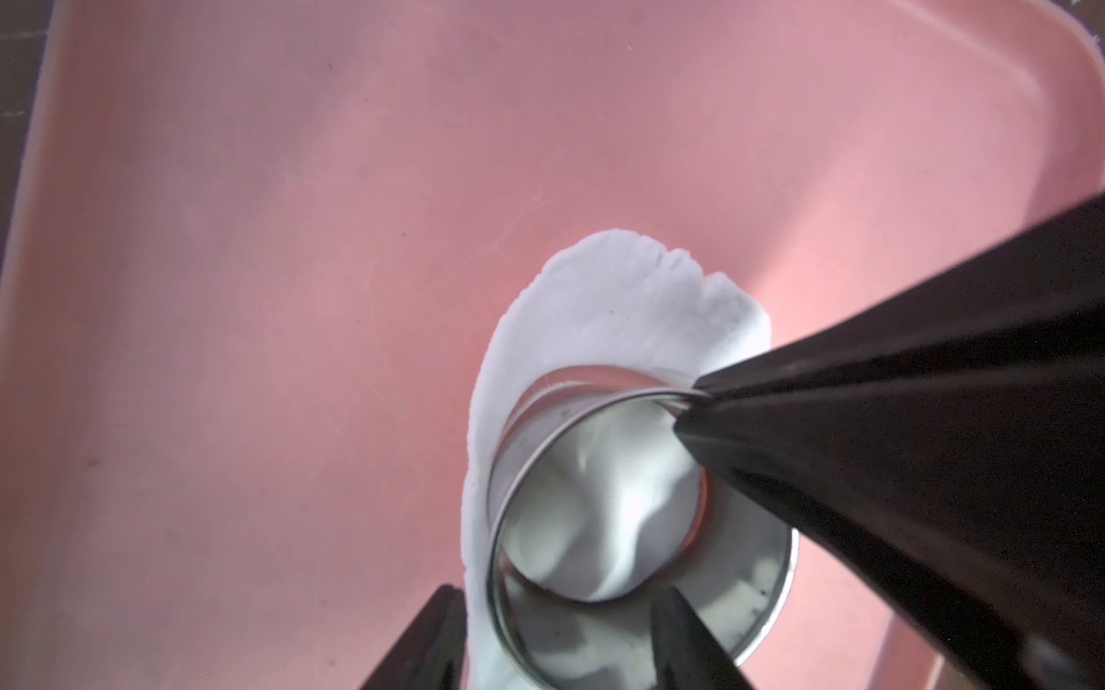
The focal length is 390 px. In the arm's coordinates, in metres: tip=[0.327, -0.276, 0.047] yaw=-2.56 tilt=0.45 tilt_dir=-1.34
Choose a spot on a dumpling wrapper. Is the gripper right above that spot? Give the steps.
Dumpling wrapper: at (604, 513)
Going straight down, the gripper lands at: (534, 499)
Error right in the image ≈ 0.020 m
Error up in the image ≈ 0.001 m
Image right, in the arm's axes = (cos(yaw), sin(yaw)) = (cos(-2.56), sin(-2.56)) = (-0.836, -0.549)
Image up, in the arm's axes = (-sin(yaw), cos(yaw)) = (0.549, -0.836)
Move = error right × image right + error up × image up = 0.020 × (-0.836, -0.549) + 0.001 × (0.549, -0.836) = (-0.016, -0.012) m
New position = tip + move = (0.327, -0.276) + (-0.016, -0.012) = (0.311, -0.288) m
Distance to move = √((-0.016)² + (-0.012)²) = 0.02000 m
Lined up (within 0.02 m)? 0.02000 ≥ 0.02, so no
